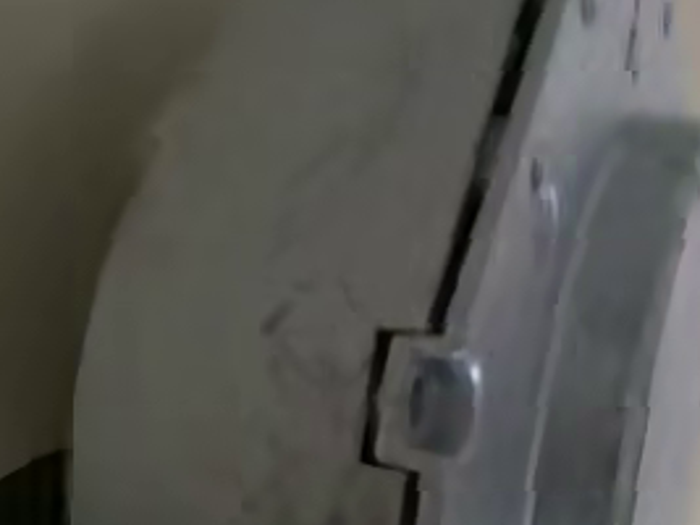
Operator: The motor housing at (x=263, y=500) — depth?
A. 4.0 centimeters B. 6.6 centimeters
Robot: B
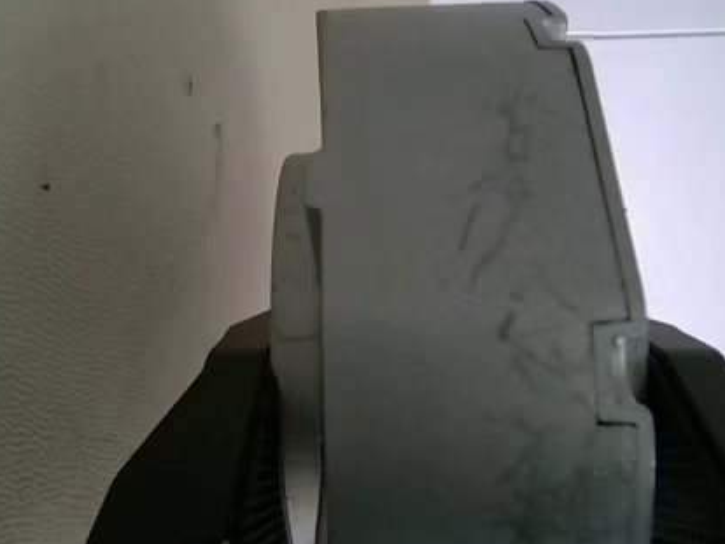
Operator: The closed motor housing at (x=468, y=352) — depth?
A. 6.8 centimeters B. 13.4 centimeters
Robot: A
